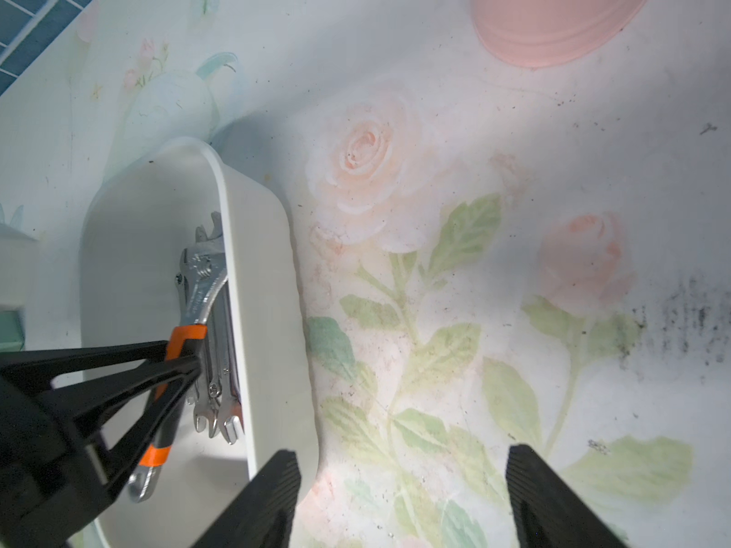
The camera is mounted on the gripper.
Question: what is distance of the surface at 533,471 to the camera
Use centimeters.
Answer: 7.4

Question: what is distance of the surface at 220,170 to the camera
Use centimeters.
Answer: 18.4

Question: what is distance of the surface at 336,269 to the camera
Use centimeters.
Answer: 22.0

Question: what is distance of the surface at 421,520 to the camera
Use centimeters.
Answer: 17.9

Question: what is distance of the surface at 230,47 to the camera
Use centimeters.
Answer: 29.4

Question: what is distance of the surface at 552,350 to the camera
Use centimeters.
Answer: 15.1

